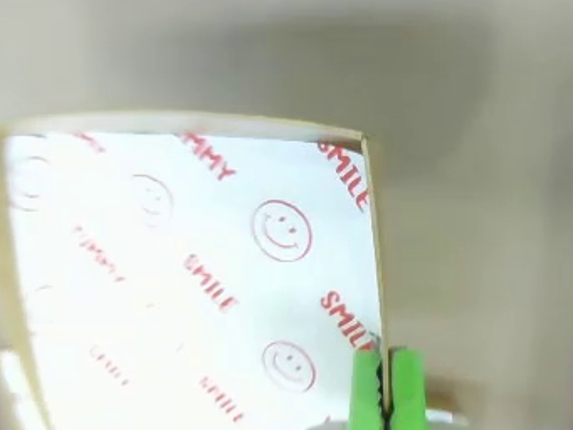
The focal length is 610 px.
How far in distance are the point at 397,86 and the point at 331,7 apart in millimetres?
52

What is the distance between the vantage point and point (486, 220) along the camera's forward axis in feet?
0.98

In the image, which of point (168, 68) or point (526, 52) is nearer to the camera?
point (526, 52)

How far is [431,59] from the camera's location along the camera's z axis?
0.933 ft

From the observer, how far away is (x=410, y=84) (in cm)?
29.2

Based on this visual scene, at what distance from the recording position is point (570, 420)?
317mm

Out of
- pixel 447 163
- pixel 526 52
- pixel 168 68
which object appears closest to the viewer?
pixel 526 52

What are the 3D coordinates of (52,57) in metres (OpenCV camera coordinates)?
(-0.147, -0.096, 0.354)

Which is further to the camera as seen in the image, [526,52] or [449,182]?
[449,182]

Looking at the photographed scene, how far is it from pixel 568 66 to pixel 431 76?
68 mm

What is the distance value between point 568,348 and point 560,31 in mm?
171

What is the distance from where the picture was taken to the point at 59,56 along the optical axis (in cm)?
35.2

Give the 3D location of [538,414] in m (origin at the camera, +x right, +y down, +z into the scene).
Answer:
(0.145, 0.118, 0.322)

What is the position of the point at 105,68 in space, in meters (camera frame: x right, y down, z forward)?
(-0.109, -0.085, 0.344)

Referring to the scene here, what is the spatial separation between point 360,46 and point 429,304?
5.62 inches

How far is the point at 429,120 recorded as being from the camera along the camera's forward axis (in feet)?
0.96

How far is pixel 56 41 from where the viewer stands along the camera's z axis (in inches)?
13.79

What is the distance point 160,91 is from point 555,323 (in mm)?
254

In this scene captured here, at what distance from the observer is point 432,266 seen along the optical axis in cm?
31.6

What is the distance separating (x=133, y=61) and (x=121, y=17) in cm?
2.7

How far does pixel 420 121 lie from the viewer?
29.5cm

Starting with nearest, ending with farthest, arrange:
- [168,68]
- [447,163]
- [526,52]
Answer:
[526,52] < [447,163] < [168,68]
